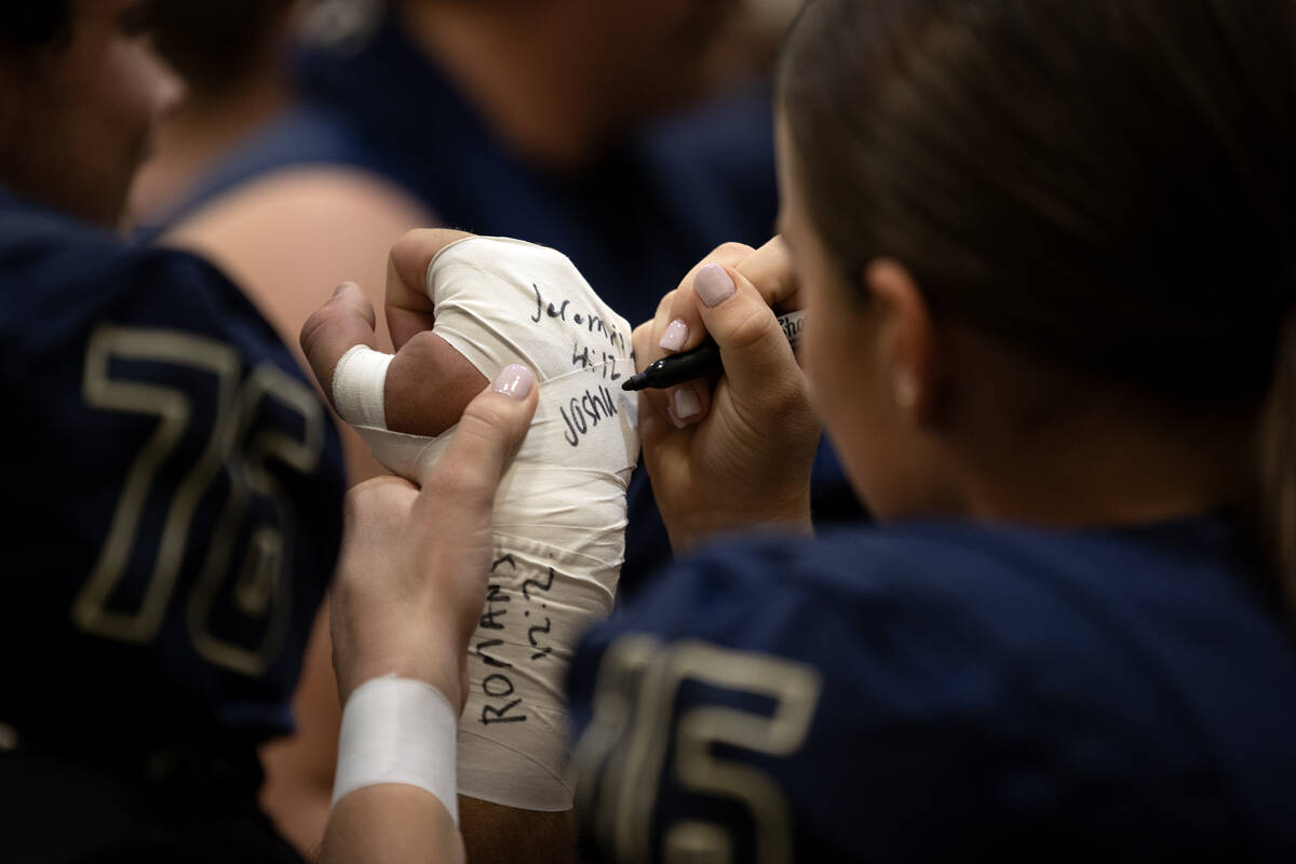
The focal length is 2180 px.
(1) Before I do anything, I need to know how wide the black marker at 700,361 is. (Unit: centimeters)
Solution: 1.2 cm
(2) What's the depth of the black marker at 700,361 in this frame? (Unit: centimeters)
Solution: 91.6 cm
